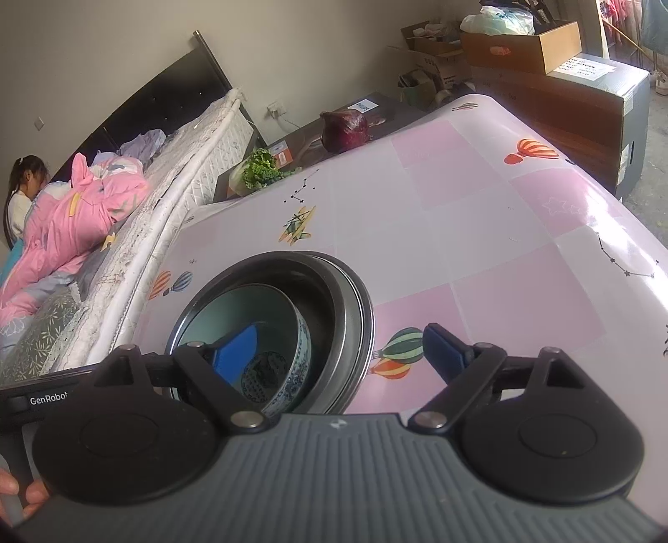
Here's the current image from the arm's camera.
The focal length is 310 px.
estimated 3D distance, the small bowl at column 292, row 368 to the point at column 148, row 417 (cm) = 13
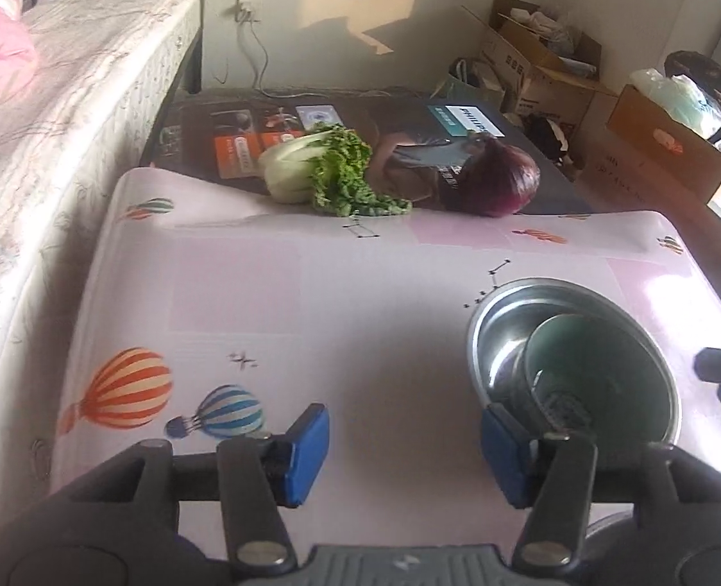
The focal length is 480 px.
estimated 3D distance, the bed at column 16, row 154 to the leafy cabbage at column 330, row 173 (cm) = 33
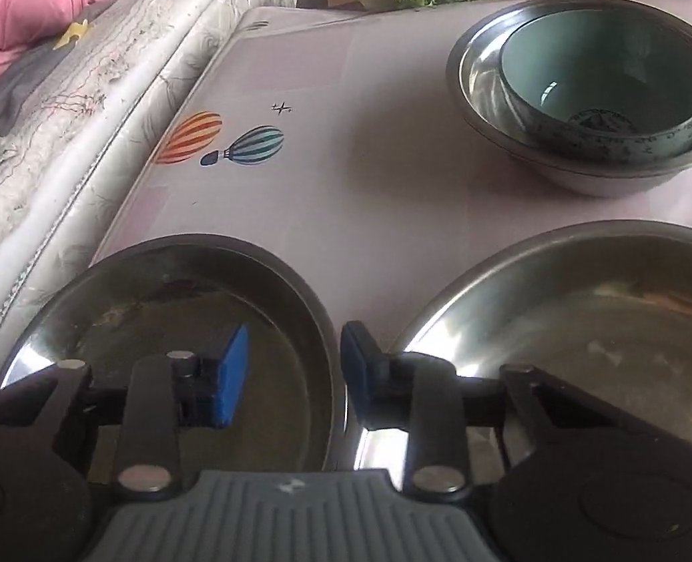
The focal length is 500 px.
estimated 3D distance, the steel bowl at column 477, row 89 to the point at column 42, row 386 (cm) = 24
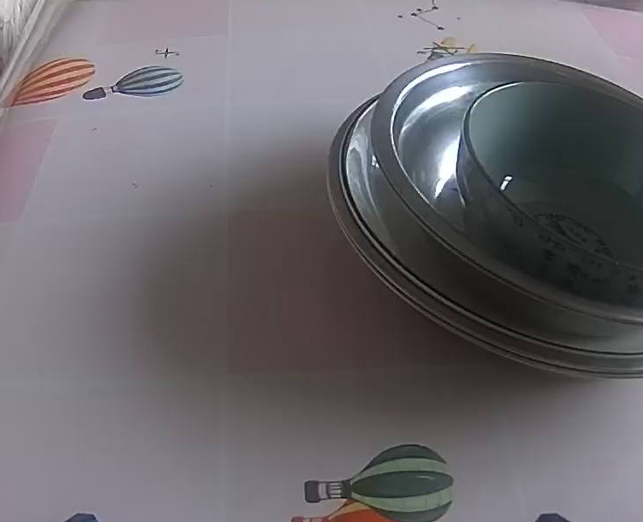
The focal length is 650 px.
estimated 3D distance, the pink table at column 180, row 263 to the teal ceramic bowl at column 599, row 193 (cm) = 19
